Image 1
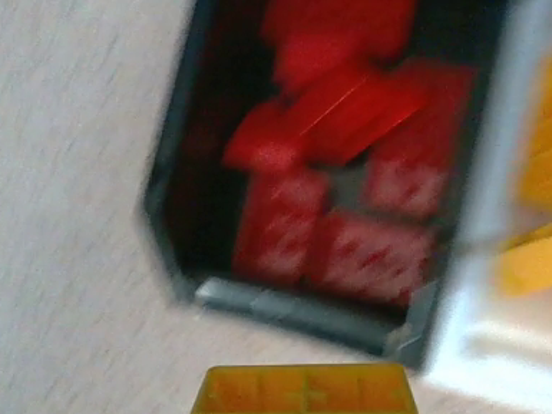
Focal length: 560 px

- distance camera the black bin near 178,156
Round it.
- About 9 in.
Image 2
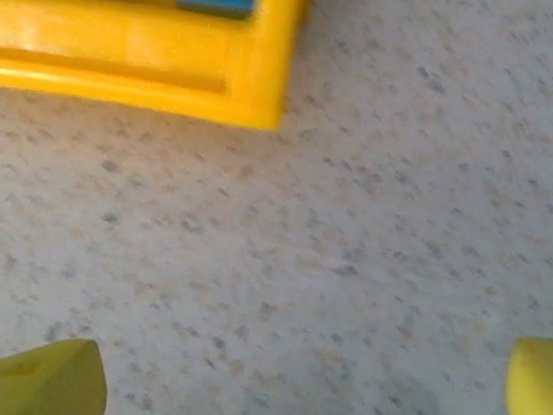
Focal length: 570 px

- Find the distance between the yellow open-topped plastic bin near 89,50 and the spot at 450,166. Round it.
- About 4 in.
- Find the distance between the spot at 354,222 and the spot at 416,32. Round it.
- About 3 in.
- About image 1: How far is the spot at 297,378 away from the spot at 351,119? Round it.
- About 7 in.
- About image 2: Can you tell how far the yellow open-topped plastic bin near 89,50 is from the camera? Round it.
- About 6 in.
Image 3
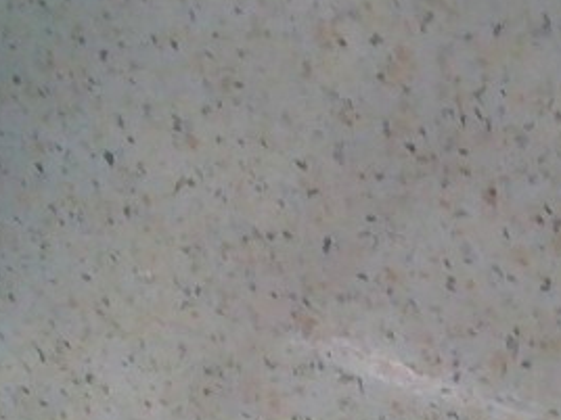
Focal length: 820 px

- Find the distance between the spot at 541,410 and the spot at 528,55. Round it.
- About 3 in.
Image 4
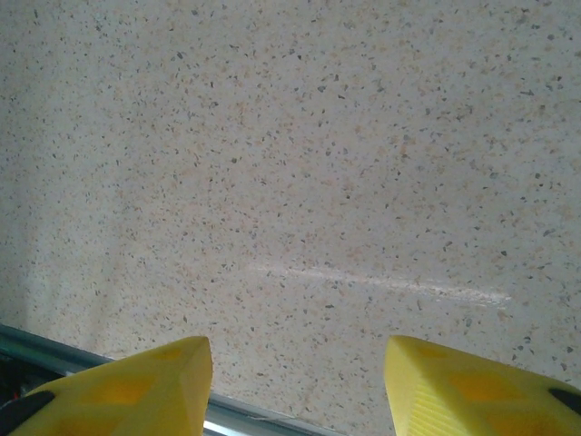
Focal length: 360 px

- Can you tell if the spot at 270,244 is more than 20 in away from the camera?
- No.
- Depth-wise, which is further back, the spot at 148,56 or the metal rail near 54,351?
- The metal rail near 54,351.
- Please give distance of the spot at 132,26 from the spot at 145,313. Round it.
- About 9 in.
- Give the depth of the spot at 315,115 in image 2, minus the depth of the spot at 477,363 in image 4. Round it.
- 5 in.
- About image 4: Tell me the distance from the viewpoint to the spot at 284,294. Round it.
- About 9 in.
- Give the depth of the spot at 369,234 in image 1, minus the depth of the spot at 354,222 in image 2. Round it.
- 3 in.
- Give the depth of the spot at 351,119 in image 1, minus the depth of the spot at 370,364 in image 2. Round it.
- 4 in.
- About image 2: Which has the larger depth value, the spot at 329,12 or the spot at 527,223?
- The spot at 329,12.
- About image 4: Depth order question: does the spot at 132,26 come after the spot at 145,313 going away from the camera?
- No.
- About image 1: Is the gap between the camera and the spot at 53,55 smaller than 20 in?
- Yes.
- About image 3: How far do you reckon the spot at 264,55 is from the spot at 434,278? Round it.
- About 3 in.
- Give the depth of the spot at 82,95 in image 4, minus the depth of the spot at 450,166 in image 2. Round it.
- 3 in.
